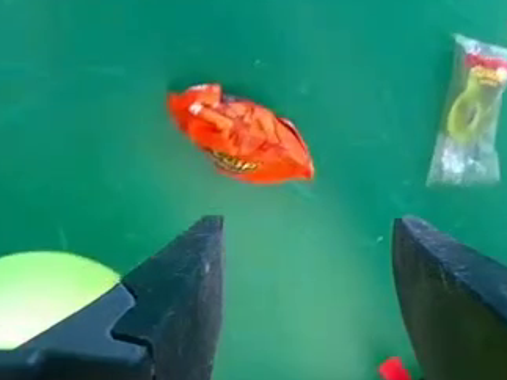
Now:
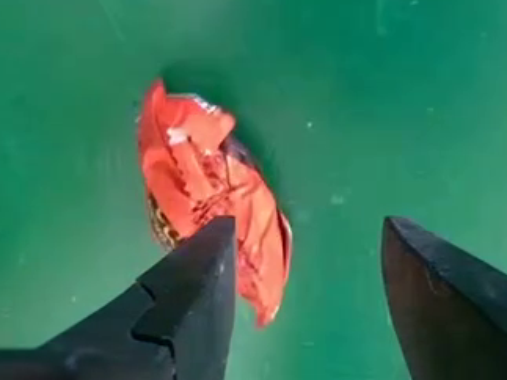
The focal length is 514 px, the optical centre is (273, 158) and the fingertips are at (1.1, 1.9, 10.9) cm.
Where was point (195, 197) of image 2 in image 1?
[225, 130]
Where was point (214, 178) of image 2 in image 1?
[228, 116]
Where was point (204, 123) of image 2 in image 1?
[205, 95]
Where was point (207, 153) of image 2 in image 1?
[216, 105]
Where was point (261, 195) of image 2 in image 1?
[259, 112]
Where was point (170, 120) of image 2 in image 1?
[187, 104]
